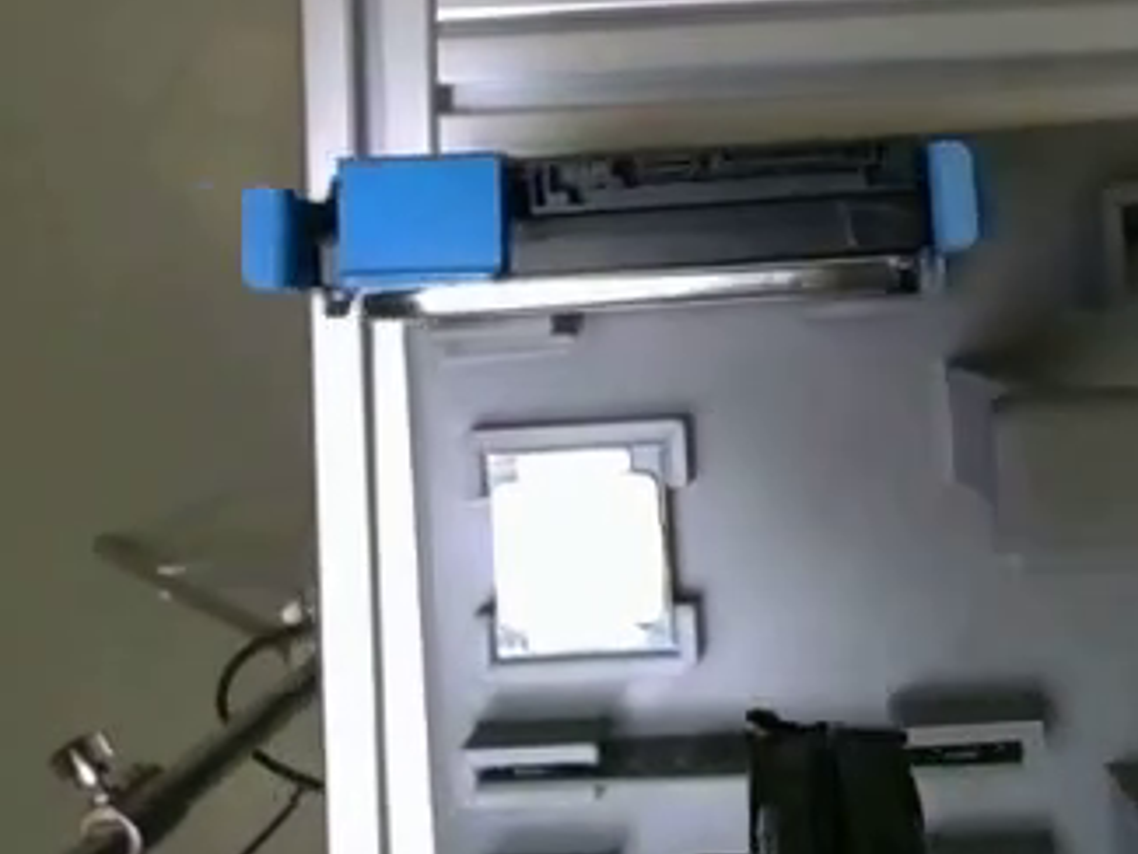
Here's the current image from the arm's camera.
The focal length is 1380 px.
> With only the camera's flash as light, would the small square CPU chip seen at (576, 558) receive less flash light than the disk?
Yes.
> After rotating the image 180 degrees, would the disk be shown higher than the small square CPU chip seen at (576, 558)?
No.
